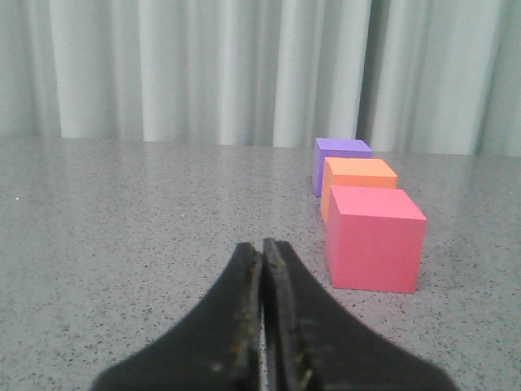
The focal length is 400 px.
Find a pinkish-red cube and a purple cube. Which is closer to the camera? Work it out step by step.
Pinkish-red cube: pixel (377, 227), depth ≈ 28.1 cm
Purple cube: pixel (326, 147), depth ≈ 47.1 cm
Compare the depths: 28.1 < 47.1
Closer to the camera: pinkish-red cube
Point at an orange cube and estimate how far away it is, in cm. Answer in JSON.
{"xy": [344, 171], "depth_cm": 37.5}
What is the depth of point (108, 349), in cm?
23.0
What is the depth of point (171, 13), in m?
0.658
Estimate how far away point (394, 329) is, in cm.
25.8
